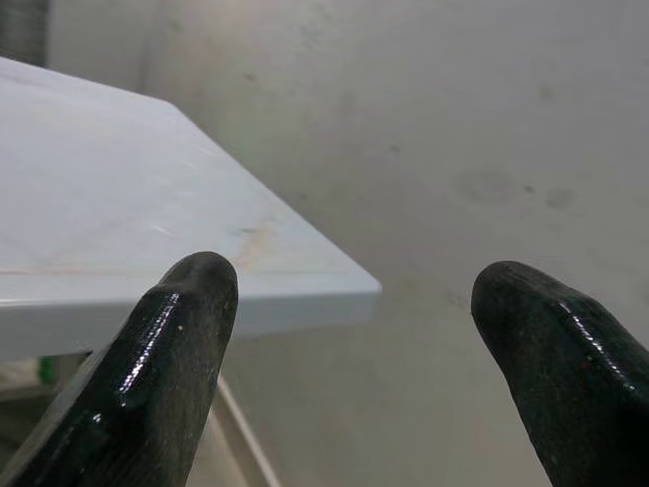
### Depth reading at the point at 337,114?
About 32.0 inches.

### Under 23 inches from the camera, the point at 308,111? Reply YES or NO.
NO.

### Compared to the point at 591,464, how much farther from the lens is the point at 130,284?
About 9.1 inches.

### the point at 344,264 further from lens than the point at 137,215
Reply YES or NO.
YES.

